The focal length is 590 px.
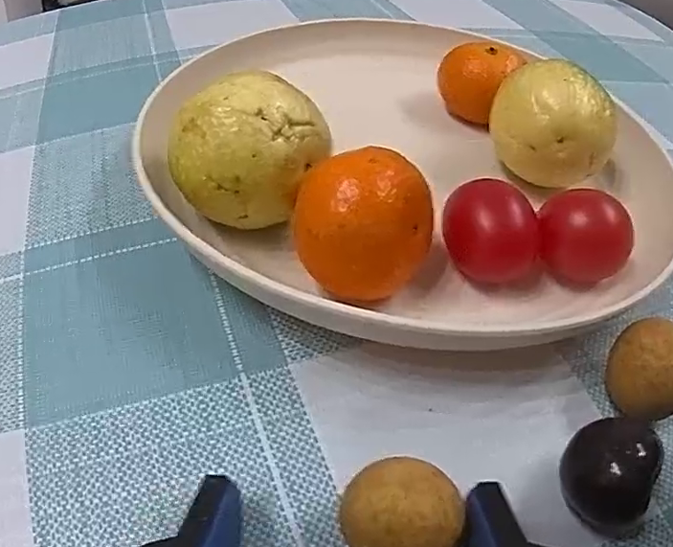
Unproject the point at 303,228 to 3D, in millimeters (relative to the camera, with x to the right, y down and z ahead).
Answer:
(-8, -12, 149)

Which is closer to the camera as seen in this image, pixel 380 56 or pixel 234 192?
pixel 234 192

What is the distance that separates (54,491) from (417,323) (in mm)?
96

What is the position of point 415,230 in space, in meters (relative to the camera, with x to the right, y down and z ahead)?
(0.020, -0.011, 0.151)

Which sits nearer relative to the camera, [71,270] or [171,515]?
[171,515]

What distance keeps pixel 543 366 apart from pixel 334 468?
0.068 m

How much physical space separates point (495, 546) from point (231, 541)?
51mm

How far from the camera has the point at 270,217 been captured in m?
0.169

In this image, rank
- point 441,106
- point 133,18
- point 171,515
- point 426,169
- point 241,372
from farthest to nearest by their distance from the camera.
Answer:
point 133,18, point 441,106, point 426,169, point 241,372, point 171,515

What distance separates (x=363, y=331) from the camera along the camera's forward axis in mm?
136

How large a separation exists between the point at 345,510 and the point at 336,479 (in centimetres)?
2.2

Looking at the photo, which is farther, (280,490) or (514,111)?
(514,111)

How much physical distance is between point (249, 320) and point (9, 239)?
9.7cm

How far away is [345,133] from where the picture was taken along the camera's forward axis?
23.1 cm

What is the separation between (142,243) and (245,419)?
0.076m

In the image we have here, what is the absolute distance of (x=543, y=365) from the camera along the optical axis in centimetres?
16.0

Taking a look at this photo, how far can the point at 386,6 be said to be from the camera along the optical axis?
1.208ft

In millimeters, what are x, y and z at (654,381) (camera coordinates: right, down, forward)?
(81, 26, 133)

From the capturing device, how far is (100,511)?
12.1 cm

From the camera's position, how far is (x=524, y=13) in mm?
390

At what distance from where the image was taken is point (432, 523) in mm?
103

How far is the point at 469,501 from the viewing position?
0.110 m

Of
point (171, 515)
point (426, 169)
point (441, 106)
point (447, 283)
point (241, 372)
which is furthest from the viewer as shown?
point (441, 106)
